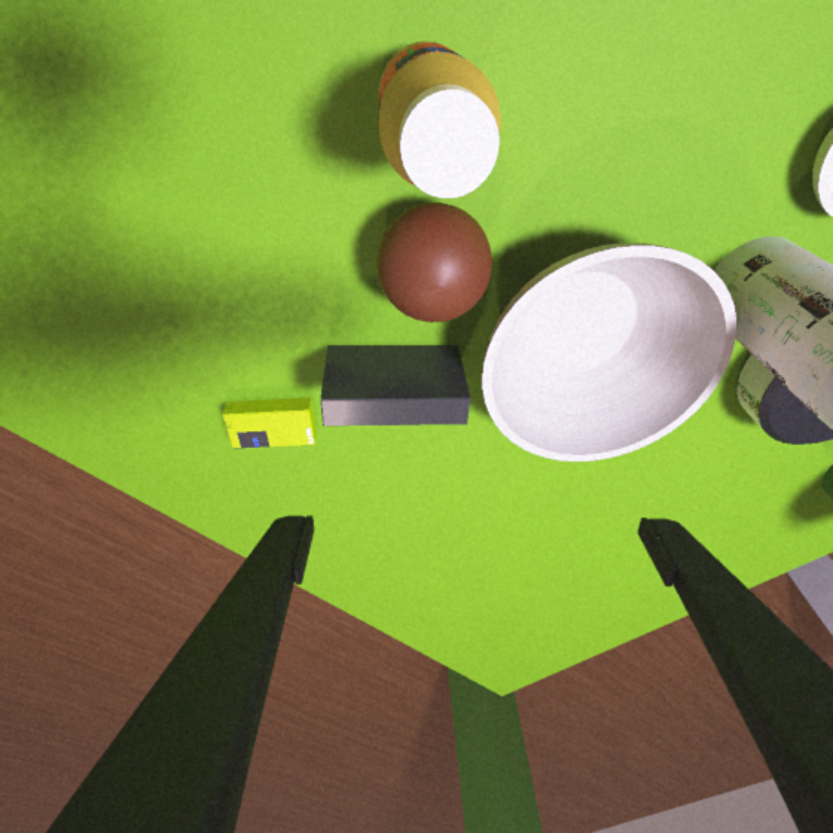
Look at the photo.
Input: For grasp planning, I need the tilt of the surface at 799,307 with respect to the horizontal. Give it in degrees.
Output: 90
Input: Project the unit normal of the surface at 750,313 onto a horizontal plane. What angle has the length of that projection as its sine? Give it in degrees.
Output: 90
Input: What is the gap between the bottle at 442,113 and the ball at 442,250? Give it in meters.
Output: 0.018
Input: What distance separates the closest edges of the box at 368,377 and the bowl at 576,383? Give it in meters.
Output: 0.007
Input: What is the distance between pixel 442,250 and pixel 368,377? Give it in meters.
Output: 0.086
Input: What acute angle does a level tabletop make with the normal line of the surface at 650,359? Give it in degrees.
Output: 37
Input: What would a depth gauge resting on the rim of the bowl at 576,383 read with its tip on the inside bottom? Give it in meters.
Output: 0.048
